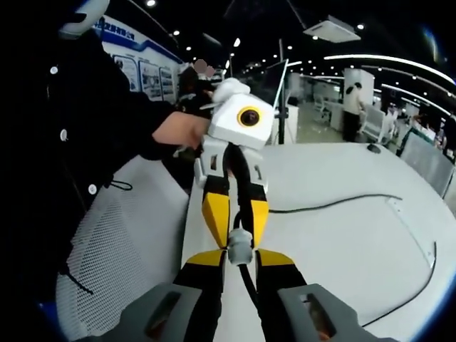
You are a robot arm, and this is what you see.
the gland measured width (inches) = 0.7
